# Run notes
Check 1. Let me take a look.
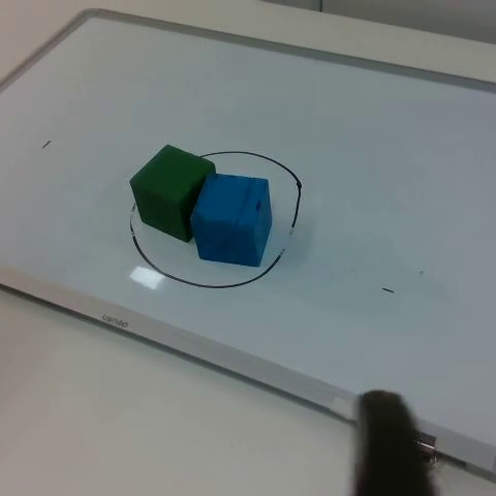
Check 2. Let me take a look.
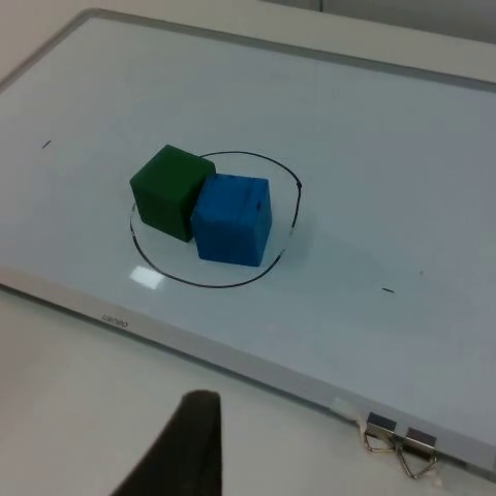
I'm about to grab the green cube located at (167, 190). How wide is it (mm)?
54
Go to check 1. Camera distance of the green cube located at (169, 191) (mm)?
481
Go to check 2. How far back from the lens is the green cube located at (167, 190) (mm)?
483
